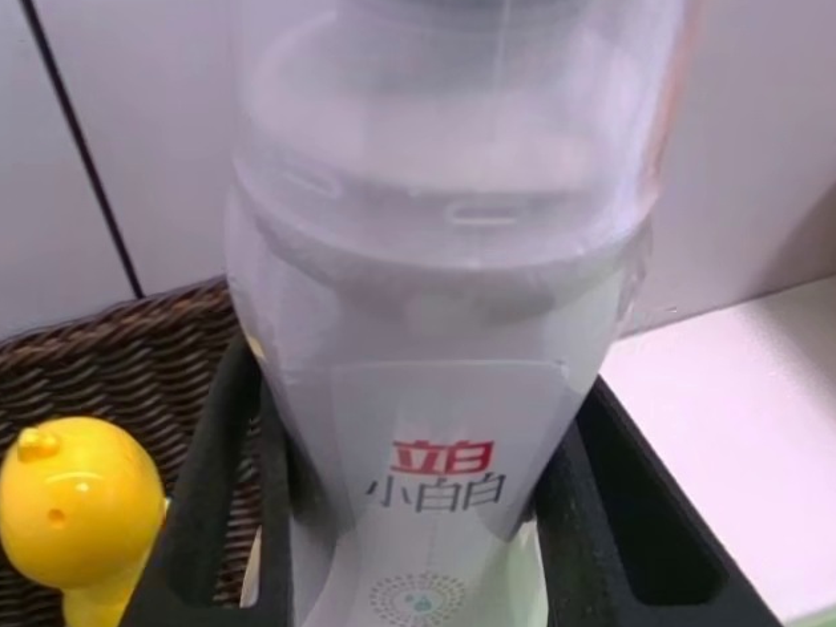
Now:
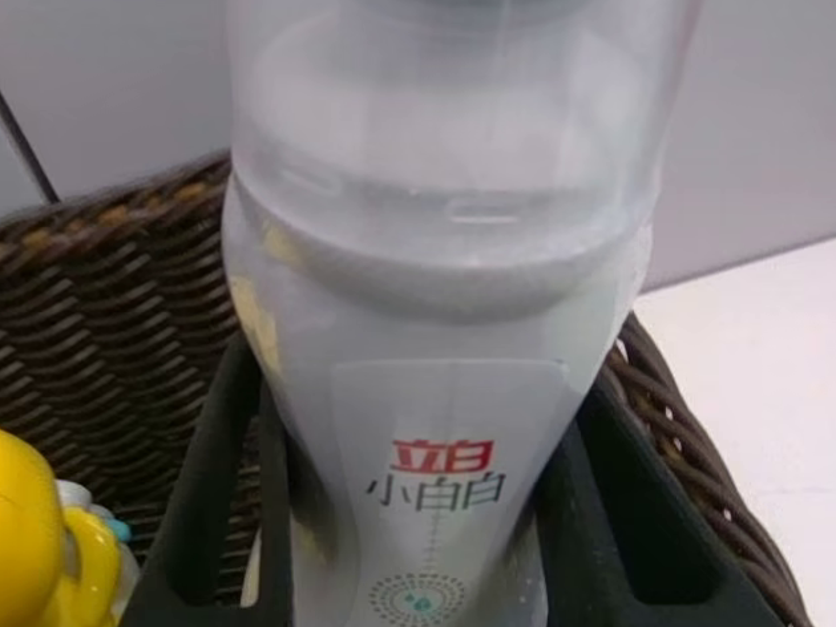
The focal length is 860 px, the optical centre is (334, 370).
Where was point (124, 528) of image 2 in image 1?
hidden
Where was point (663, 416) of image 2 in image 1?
hidden
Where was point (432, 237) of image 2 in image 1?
moved
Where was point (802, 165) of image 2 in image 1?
[642, 272]
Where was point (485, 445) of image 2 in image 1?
moved
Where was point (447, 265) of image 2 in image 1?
moved
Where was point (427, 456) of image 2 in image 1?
moved
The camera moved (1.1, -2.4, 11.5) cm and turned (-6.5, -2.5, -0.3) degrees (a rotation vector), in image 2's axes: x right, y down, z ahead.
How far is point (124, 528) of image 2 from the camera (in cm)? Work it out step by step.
Match in image 1: hidden, so can't triangulate
Depth: about 26.5 cm
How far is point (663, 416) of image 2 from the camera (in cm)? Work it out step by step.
Match in image 1: hidden, so can't triangulate
Depth: about 16.4 cm
